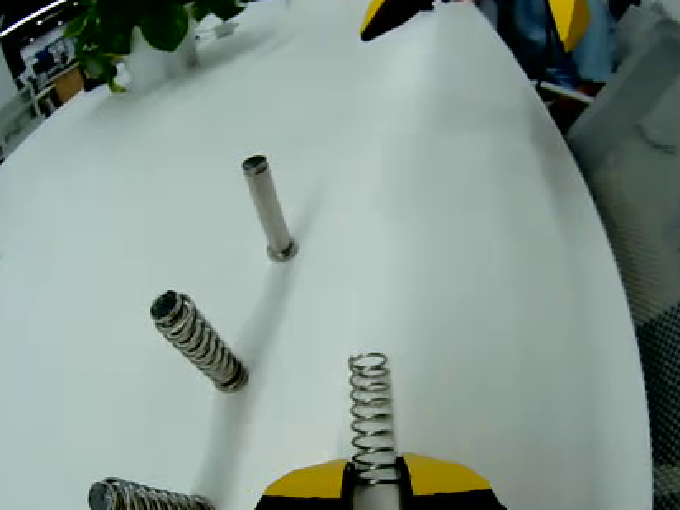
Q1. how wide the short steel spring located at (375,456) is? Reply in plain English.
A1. To grasp the short steel spring located at (375,456), the gripper must open about 1.6 centimetres.

